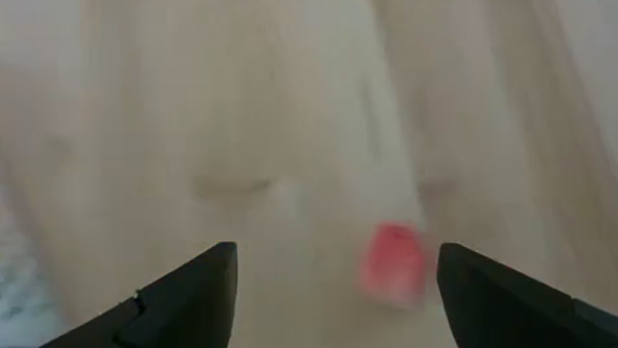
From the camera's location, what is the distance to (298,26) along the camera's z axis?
249mm

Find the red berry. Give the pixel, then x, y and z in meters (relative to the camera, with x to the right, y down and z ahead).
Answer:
[391,263], at (0.041, 0.045, 0.218)

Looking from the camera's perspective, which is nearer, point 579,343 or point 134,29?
point 579,343

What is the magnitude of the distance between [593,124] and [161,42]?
9.38 inches

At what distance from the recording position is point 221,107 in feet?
0.791

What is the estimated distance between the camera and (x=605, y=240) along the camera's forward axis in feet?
0.703

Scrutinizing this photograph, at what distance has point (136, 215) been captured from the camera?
0.758ft

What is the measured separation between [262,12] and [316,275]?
0.151 m

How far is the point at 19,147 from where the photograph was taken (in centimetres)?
24.1

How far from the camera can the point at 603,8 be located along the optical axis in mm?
239

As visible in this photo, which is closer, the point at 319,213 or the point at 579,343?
the point at 579,343

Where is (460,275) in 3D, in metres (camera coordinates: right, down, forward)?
(0.032, 0.022, 0.093)

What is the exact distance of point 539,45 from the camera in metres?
0.236

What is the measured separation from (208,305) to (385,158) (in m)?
0.163

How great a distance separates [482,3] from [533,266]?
14.4 centimetres

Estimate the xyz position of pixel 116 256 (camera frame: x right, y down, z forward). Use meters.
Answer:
(-0.101, 0.044, 0.226)

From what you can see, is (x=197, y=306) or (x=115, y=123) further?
(x=115, y=123)

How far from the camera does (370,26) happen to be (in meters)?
0.246
